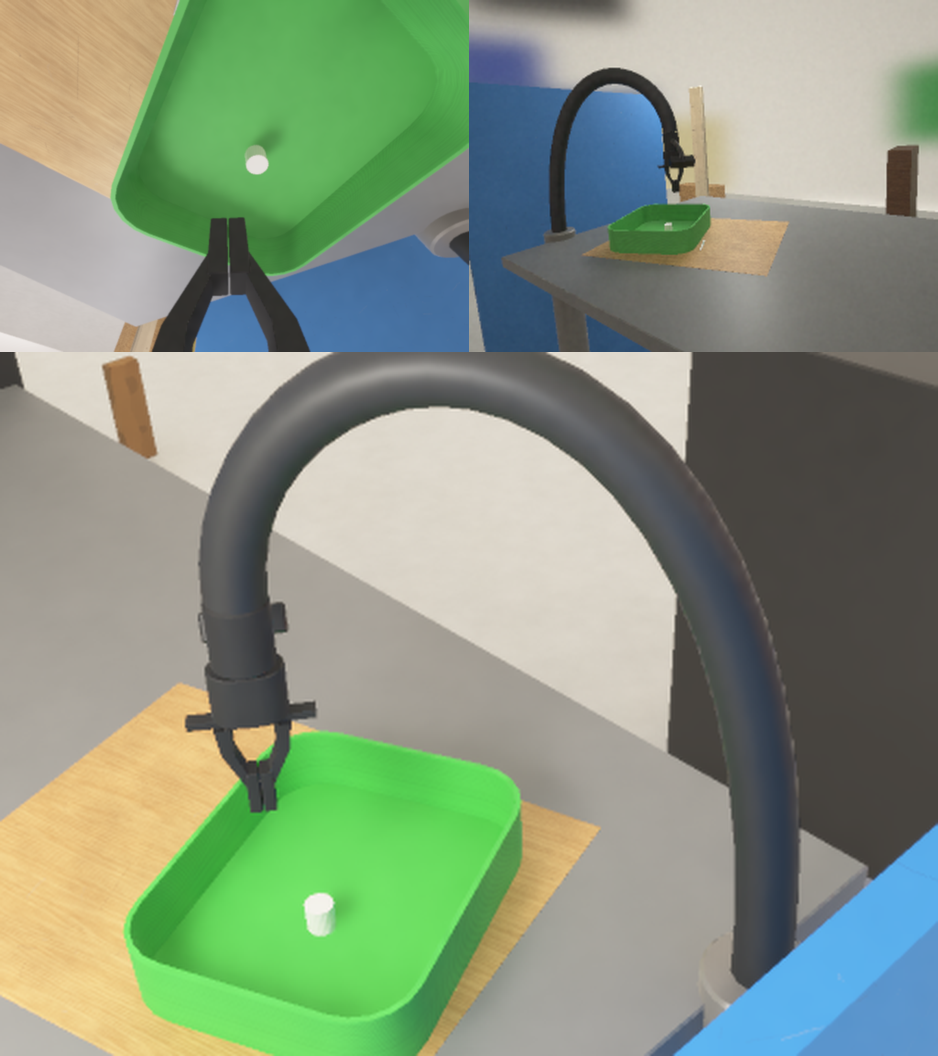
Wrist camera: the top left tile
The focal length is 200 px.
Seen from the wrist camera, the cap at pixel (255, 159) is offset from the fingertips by 3.0 cm to the right.
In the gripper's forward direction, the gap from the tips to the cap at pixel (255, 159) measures 9.7 cm.
